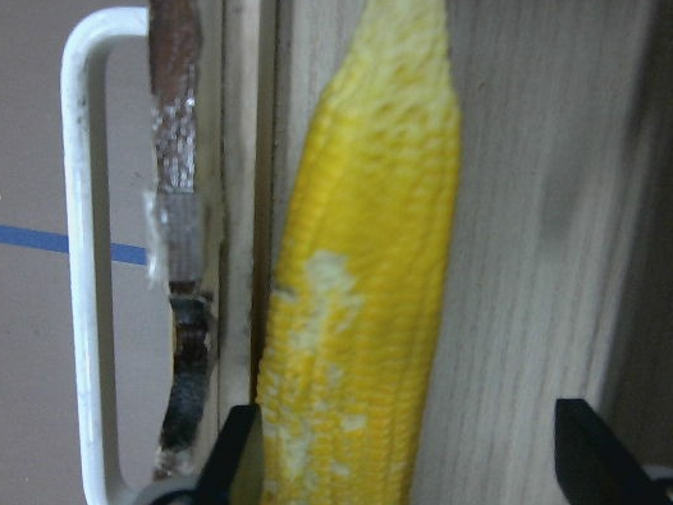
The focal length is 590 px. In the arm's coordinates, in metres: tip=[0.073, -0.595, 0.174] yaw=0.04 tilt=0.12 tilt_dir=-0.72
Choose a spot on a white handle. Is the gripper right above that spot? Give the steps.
White handle: at (109, 497)
Spot straight below the gripper: (398, 401)
Offset right in the picture ≈ -0.096 m
Offset up in the picture ≈ -0.046 m
Picture right, in the arm's axes = (cos(yaw), sin(yaw)) = (cos(0.04), sin(0.04)) = (0.999, 0.040)
Picture up, in the arm's axes = (-sin(yaw), cos(yaw)) = (-0.040, 0.999)
Move = offset right · picture right + offset up · picture up = -0.096 · (0.999, 0.040) + (-0.046) · (-0.040, 0.999) = (-0.094, -0.050) m
New position = tip + move = (0.073, -0.595) + (-0.094, -0.050) = (-0.021, -0.645) m
Distance to move = √((-0.094)² + (-0.050)²) = 0.106 m
Lined up (within 0.02 m)? 0.106 ≥ 0.02, so no
